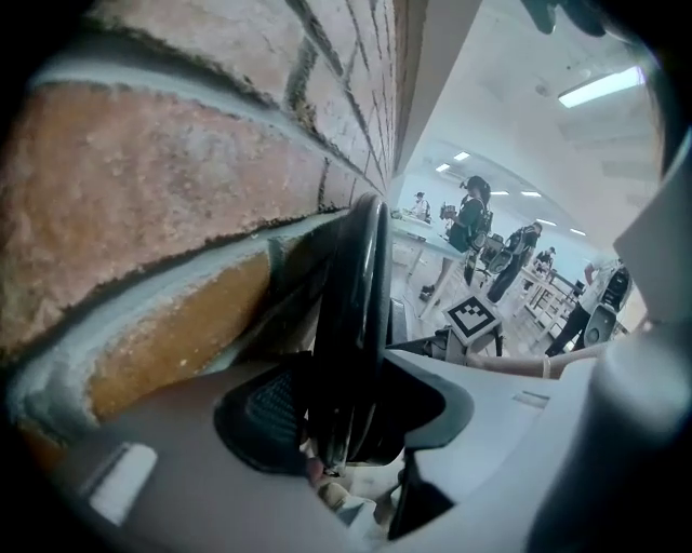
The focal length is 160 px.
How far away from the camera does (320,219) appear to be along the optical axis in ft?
0.51

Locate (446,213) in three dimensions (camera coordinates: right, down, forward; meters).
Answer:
(1.087, -0.652, 1.565)

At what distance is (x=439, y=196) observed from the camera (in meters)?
3.75

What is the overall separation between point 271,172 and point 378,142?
1.200ft

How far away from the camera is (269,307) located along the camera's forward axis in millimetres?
107

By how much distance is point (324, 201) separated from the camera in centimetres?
14.8

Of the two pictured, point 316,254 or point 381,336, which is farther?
point 316,254

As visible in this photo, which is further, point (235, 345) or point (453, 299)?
point (453, 299)

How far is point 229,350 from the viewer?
7.5cm

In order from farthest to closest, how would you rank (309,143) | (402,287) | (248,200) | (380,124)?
1. (402,287)
2. (380,124)
3. (309,143)
4. (248,200)

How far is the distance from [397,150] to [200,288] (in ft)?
5.32

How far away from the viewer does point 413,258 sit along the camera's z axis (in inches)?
104.21

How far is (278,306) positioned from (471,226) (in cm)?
198.7

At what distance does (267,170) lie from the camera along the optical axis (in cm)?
6.6

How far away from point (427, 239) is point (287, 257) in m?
1.42

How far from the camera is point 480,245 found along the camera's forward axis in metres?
1.47

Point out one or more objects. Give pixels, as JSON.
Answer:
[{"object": "bricks", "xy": [162, 194]}]

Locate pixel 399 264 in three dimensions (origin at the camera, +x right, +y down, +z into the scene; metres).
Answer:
(0.960, -0.161, 2.864)
